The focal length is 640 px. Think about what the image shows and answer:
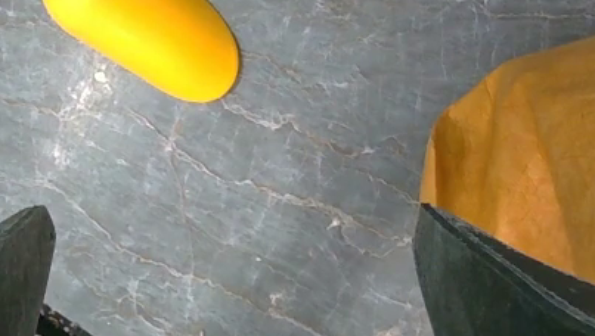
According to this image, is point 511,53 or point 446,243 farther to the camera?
point 511,53

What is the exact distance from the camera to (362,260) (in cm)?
36.6

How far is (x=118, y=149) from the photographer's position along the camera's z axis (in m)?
0.369

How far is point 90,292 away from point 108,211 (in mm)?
57

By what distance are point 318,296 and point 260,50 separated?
145mm

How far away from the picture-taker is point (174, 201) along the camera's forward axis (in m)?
0.372

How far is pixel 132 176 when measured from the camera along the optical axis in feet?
1.220

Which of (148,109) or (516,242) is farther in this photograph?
(148,109)

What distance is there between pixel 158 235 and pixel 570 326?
0.318 metres

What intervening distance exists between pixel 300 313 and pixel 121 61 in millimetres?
178

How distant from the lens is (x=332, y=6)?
0.335 meters

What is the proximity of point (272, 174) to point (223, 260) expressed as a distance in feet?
0.200

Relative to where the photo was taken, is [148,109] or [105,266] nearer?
[148,109]

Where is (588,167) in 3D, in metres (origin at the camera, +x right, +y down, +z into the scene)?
(0.091, 0.000, 0.210)

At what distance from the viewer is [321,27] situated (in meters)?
0.338

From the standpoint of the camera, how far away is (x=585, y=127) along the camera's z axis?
0.715 ft

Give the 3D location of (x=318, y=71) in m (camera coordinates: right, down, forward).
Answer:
(0.010, -0.052, 0.344)

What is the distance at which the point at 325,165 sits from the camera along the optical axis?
14.01 inches

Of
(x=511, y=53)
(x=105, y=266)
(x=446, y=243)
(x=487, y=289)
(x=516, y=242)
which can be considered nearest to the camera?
(x=487, y=289)

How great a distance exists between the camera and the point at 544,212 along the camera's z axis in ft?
0.867

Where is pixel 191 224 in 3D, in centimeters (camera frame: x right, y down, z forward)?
(-6.4, 3.3, 37.4)

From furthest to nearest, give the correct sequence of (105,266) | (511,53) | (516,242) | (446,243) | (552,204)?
(105,266), (511,53), (516,242), (552,204), (446,243)

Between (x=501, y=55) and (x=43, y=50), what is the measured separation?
0.254m
